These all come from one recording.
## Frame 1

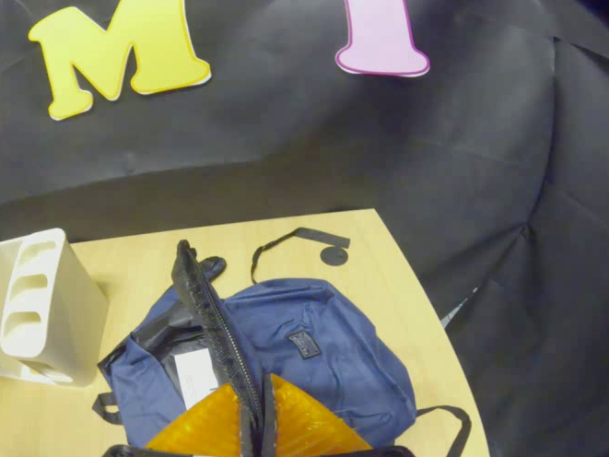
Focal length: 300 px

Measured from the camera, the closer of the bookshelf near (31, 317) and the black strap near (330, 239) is the bookshelf.
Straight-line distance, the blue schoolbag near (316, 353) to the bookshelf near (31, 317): 0.43 metres.
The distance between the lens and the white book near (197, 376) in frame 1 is 0.36 metres.
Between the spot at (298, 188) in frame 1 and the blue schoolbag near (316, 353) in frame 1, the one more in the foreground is the blue schoolbag near (316, 353) in frame 1.
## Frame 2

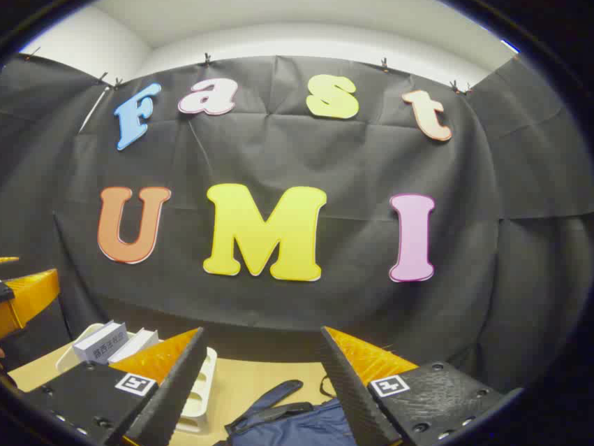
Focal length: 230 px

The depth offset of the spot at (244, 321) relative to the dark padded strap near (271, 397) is 0.17 metres.
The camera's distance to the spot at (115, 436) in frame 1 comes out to 0.27 metres.
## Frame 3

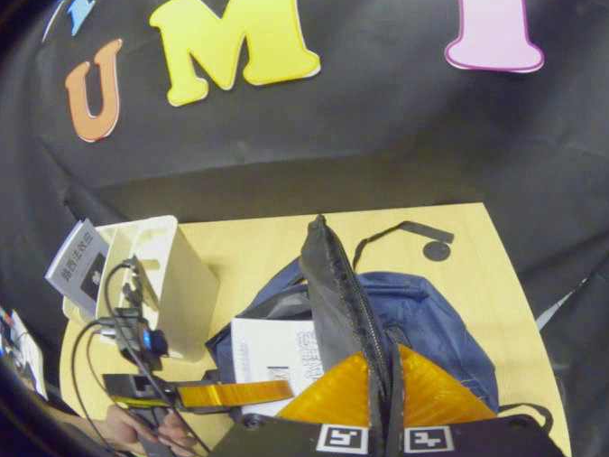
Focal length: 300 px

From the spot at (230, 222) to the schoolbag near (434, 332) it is 0.60 metres.
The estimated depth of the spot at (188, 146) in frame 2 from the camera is 0.69 metres.
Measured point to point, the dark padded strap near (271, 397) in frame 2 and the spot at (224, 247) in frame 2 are 0.52 metres apart.
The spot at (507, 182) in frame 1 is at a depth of 0.59 metres.
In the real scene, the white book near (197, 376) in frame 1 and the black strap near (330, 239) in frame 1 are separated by 0.40 metres, point to point.
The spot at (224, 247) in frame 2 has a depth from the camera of 0.65 metres.
